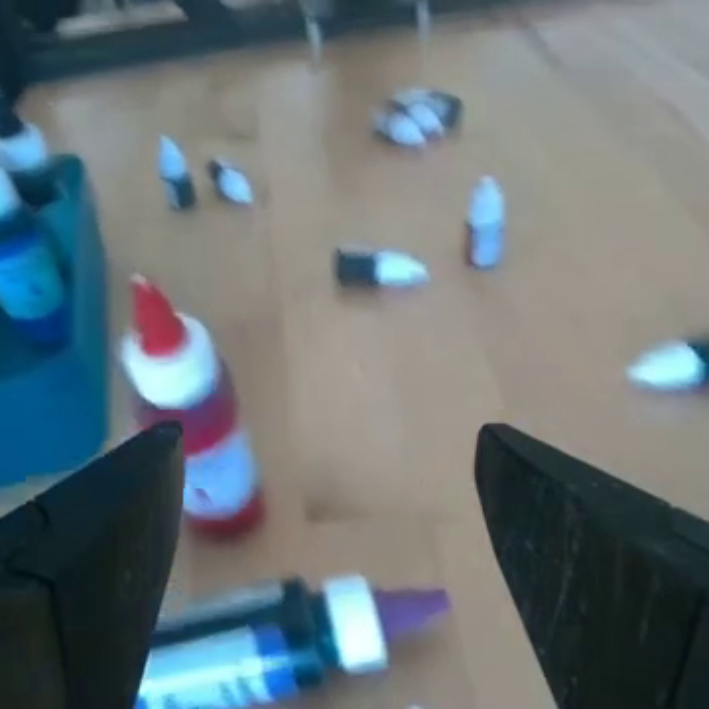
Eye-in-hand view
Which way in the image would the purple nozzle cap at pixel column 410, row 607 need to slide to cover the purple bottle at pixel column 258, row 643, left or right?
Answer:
left
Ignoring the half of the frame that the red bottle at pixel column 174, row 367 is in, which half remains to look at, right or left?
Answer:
right
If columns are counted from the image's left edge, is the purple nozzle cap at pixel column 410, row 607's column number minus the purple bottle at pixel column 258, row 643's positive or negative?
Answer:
positive
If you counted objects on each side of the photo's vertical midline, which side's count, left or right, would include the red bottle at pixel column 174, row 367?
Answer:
left
